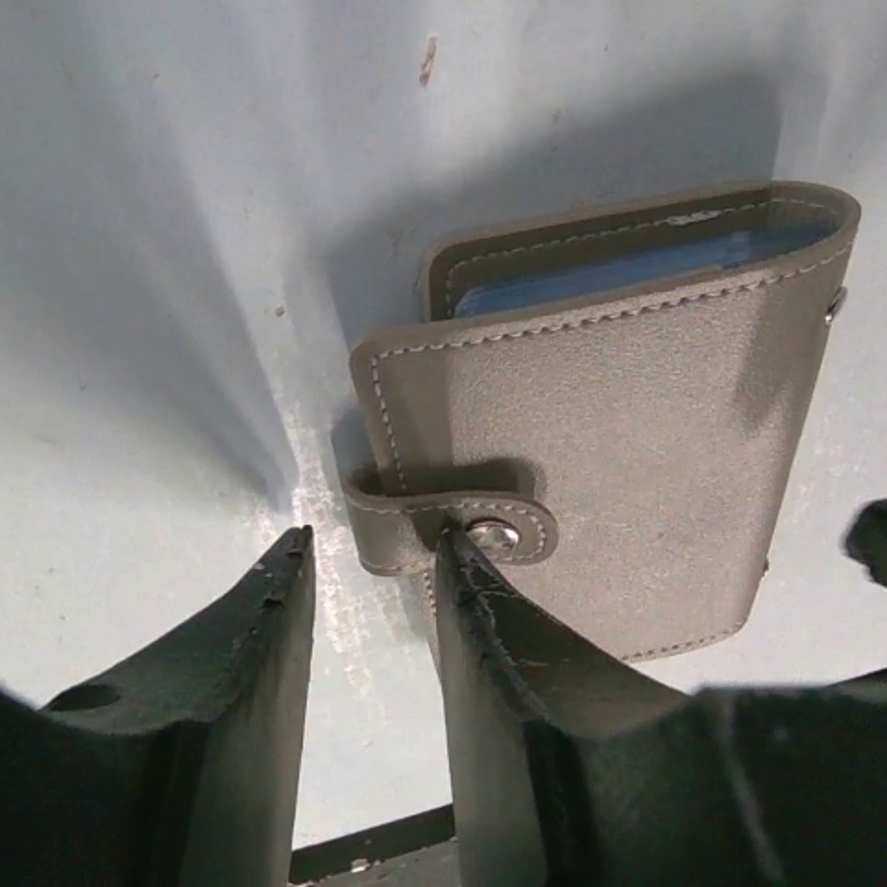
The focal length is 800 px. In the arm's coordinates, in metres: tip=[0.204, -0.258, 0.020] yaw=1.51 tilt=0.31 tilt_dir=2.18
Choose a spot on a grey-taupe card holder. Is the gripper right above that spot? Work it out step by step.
Grey-taupe card holder: pixel (584, 405)
Going straight down, the gripper lands at: (372, 546)
Error right in the picture ≈ 0.034 m
Error up in the picture ≈ 0.031 m
Picture right, in the arm's axes = (cos(yaw), sin(yaw)) = (cos(1.51), sin(1.51)) = (0.061, 0.998)
Picture up, in the arm's axes = (-sin(yaw), cos(yaw)) = (-0.998, 0.061)
Move = error right × picture right + error up × picture up = 0.034 × (0.061, 0.998) + 0.031 × (-0.998, 0.061) = (-0.029, 0.036) m
New position = tip + move = (0.204, -0.258) + (-0.029, 0.036) = (0.175, -0.222) m
Length of the move = √((-0.029)² + 0.036²) = 0.046 m
Lined up (within 0.02 m)? 0.046 ≥ 0.02, so no
